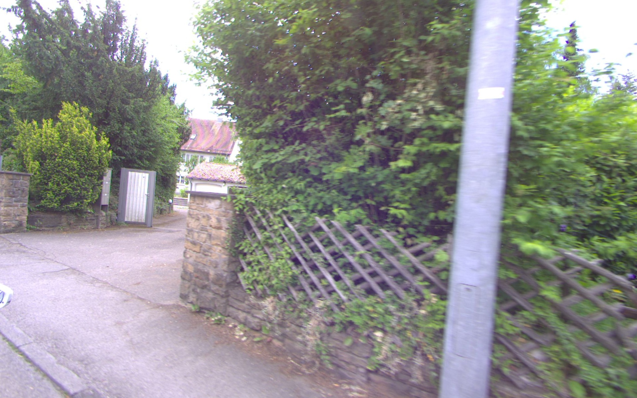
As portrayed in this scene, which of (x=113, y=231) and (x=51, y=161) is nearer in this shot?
(x=51, y=161)

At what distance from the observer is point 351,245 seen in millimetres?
2749

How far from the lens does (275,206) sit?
333 centimetres

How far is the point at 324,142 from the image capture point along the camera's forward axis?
3525 mm

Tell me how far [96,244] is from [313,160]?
6.32 m

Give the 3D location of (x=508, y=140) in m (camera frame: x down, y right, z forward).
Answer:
(-0.37, 1.07, 1.87)

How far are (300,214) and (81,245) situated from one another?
604cm

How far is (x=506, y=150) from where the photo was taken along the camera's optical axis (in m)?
1.86

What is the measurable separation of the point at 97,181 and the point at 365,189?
904 cm

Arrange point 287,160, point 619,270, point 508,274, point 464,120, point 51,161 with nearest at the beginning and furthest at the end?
point 508,274 < point 464,120 < point 287,160 < point 619,270 < point 51,161

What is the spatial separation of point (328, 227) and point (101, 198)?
861cm

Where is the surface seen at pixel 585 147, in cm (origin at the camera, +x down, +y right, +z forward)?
(-38, 171, 211)

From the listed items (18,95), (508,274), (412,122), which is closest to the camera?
(508,274)

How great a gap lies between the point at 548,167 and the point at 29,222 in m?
9.81

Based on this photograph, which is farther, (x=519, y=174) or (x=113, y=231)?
(x=113, y=231)

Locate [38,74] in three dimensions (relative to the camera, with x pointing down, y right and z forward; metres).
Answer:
(-3.46, -7.57, 8.79)

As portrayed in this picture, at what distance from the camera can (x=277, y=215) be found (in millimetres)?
3236

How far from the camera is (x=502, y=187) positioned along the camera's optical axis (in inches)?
73.7

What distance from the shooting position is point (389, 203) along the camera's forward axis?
2.86 m

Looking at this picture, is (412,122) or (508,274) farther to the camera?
(412,122)

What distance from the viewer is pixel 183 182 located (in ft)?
146

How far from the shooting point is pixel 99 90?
9.23m

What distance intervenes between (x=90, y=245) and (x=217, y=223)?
16.3 ft
